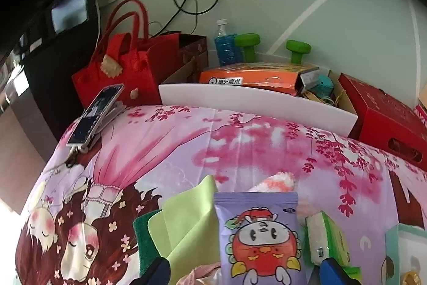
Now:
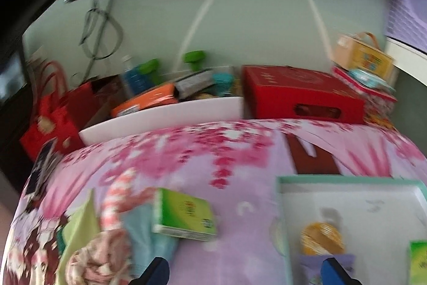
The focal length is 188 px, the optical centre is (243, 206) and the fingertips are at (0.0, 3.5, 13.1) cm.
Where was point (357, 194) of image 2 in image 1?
out of view
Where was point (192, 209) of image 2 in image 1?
[342, 241]
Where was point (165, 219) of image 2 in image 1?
[331, 252]
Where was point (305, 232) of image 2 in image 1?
[405, 278]
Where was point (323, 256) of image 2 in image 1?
out of view
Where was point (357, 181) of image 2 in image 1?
out of view
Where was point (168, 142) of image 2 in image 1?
[286, 139]
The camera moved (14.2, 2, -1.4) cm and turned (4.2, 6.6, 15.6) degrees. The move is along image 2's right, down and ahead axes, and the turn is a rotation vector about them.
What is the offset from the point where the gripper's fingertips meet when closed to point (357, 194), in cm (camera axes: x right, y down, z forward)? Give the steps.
In image 1: out of view, so can't triangulate
Estimated depth ≈ 24.2 cm
Right of the camera ≈ 16.9 cm
Down from the camera ≈ -1.9 cm
From the fingertips = (right, down, depth) - fingertips = (16.9, -1.9, 24.2) - (0.0, 3.5, 13.1) = (16.9, -5.4, 11.1) cm
Between the fingers? no
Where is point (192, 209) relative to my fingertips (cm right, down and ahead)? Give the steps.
In image 1: (342, 241)
Lens distortion: too large to triangulate
Estimated depth ≈ 19.4 cm
Right of the camera = (x - centre x) * depth / focal length = (192 - 243) * 19.4 / 188 = -5.3 cm
Down from the camera = (y - centre y) * depth / focal length = (209 - 206) * 19.4 / 188 = 0.3 cm
From the fingertips = (right, down, depth) - fingertips = (-5.3, 0.3, 19.4) - (0.0, 3.5, 13.1) = (-5.3, -3.2, 6.3) cm
Between the fingers? no
